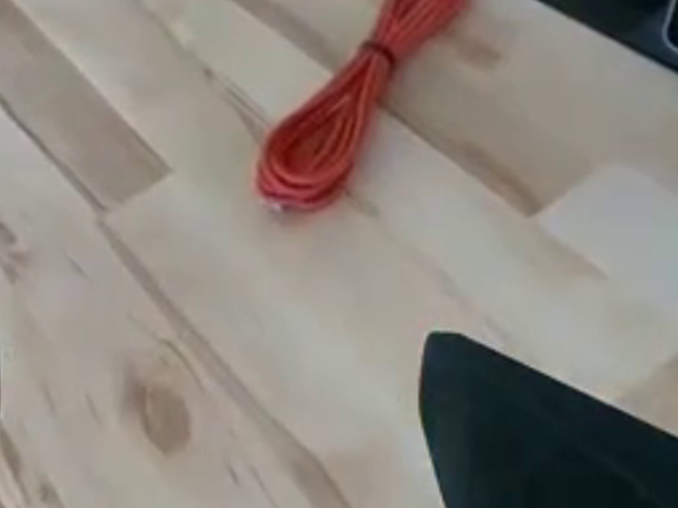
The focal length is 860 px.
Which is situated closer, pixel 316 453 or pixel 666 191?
pixel 316 453

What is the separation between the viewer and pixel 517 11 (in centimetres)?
42.3

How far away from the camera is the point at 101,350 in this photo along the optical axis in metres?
0.330

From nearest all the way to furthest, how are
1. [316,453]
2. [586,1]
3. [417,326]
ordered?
1. [316,453]
2. [417,326]
3. [586,1]

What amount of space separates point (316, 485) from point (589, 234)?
13.9cm

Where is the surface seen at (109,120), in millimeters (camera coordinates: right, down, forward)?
(-113, -66, 412)

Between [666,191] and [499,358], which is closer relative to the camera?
[499,358]

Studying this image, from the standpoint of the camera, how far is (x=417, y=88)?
0.399 meters

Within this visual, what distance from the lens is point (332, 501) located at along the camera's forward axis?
0.943ft

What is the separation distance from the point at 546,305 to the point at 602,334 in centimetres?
2.0

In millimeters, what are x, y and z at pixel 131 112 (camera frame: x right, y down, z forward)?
(-102, -70, 412)

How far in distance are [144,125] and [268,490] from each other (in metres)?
0.196

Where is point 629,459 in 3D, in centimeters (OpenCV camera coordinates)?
(2.4, 1.7, 7.9)

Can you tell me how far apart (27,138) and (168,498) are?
8.27 inches

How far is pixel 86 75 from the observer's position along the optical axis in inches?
17.12

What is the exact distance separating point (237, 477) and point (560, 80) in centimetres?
22.0

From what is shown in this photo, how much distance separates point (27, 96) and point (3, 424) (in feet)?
0.640

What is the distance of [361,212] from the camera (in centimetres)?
36.0

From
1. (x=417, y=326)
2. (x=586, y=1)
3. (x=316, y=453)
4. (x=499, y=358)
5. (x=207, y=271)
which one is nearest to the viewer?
(x=499, y=358)

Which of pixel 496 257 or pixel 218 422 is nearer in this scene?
pixel 218 422

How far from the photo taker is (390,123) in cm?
38.8

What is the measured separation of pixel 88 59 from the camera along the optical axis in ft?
1.457

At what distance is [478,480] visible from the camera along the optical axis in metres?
0.098
